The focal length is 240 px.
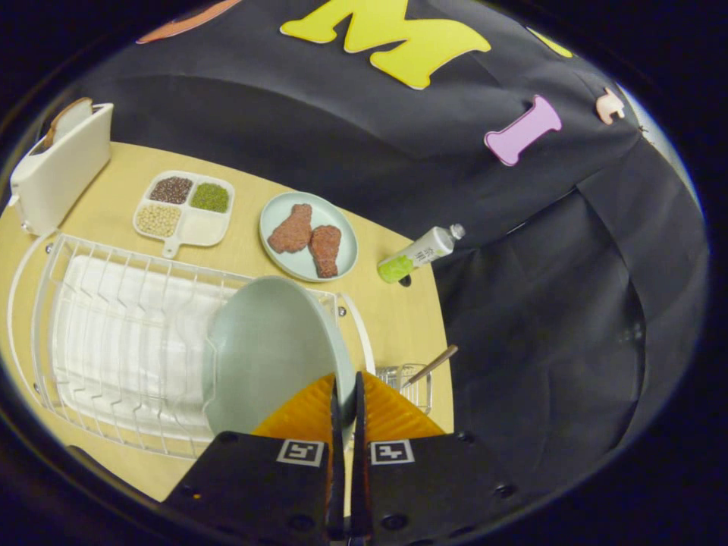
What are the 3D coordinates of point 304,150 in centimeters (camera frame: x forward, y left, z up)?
(49.6, 13.5, 33.4)

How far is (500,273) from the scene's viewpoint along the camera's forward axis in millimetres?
871

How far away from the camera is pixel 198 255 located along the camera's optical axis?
315mm

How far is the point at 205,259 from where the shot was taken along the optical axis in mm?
321

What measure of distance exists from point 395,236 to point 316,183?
10.87 inches

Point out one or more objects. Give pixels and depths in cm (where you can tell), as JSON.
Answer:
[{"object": "pale dish", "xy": [309, 236], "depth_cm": 45.9}, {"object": "plate", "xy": [267, 356], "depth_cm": 20.3}, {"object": "small wire basket", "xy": [418, 389]}, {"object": "wooden table", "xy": [403, 318], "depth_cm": 54.1}, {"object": "rack", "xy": [107, 334]}, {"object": "tube", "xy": [420, 252], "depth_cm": 46.4}]

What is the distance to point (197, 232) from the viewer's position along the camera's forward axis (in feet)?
1.062

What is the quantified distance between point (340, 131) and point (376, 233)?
1.026 ft

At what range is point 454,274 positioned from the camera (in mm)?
1035

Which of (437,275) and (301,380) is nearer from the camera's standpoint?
(301,380)

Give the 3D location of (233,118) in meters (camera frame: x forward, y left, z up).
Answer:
(0.362, 0.273, 0.388)

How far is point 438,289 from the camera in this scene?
1.082m

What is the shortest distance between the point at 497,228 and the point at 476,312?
39.9 centimetres

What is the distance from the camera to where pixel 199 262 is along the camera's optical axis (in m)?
0.313

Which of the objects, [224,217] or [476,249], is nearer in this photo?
[224,217]

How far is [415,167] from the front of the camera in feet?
1.921

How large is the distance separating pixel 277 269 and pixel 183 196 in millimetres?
245

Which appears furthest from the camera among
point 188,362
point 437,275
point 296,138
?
point 437,275
